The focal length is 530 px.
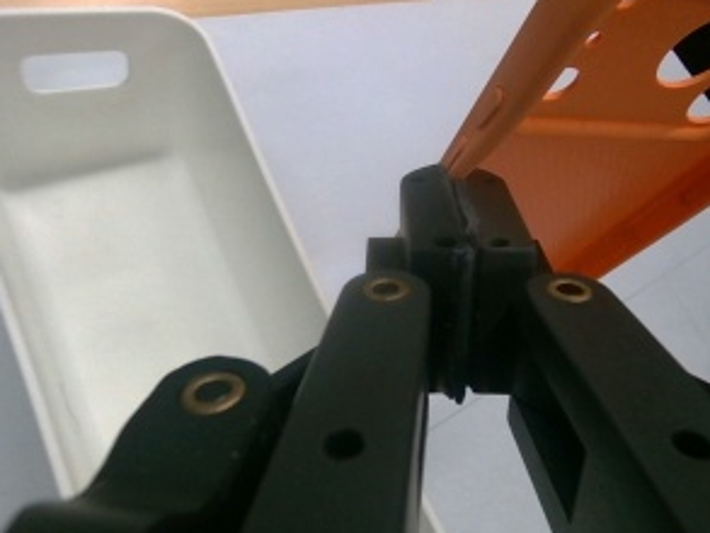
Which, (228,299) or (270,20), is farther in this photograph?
(270,20)

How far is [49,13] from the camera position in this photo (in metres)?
0.210

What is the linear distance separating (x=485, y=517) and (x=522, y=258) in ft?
0.807

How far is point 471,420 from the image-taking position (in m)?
0.302

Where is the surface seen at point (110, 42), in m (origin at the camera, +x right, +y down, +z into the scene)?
(-0.103, -0.095, 0.233)

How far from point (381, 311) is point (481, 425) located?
0.828ft

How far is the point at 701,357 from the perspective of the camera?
385mm

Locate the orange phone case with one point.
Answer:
[674, 122]

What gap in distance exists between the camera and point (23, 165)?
26.6cm

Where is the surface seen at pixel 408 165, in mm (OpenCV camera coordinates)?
(37, -69, 360)

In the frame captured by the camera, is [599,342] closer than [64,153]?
Yes

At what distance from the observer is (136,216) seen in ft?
0.937

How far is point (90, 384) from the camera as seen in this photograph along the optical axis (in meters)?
0.249

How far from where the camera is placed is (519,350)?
85mm

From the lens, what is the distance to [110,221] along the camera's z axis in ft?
0.918

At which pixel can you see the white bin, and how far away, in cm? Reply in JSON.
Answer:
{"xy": [105, 245], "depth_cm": 27.4}

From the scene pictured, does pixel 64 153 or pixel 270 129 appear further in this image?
pixel 270 129

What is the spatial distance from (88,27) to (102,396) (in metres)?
0.157

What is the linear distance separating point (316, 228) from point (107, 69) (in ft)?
0.480
